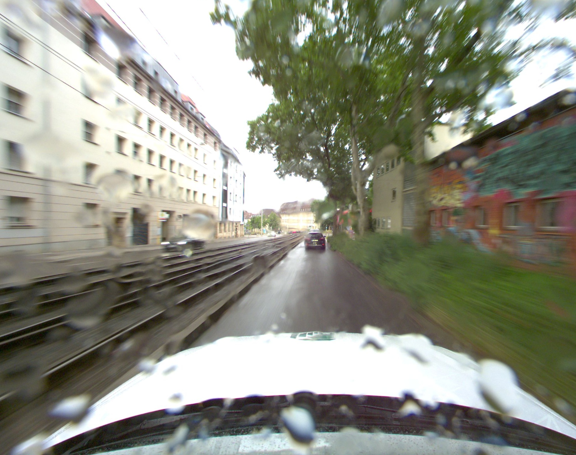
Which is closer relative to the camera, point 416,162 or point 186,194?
point 416,162

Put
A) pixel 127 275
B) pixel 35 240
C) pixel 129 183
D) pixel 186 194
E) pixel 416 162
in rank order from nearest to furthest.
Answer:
1. pixel 416 162
2. pixel 127 275
3. pixel 35 240
4. pixel 129 183
5. pixel 186 194

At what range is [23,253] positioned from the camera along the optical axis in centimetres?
1638

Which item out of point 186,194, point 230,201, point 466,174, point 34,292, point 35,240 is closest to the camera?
point 34,292

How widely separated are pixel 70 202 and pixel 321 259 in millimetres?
17261

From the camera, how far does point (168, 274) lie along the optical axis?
947 centimetres

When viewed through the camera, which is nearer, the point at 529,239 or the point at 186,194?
the point at 529,239

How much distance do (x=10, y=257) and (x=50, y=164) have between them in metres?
5.95

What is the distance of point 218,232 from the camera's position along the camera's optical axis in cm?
4840

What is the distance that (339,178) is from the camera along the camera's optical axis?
2397cm

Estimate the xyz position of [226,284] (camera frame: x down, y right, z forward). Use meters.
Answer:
(1.71, -1.82, 8.38)

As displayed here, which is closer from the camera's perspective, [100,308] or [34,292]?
[100,308]

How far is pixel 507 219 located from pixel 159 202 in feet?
97.5

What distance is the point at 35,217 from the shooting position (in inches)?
670

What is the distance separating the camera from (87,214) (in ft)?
69.4

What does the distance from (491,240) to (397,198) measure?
16.5 m

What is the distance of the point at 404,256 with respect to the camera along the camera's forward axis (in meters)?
6.41

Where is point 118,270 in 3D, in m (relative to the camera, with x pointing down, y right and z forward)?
(1.64, -6.36, 10.78)

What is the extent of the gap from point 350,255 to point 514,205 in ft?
20.4

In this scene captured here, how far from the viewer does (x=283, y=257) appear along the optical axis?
54.0 feet

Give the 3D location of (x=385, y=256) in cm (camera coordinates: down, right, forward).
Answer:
(81, 272, 721)

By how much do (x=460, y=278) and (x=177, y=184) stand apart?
112 ft

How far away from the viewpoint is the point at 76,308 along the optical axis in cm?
584
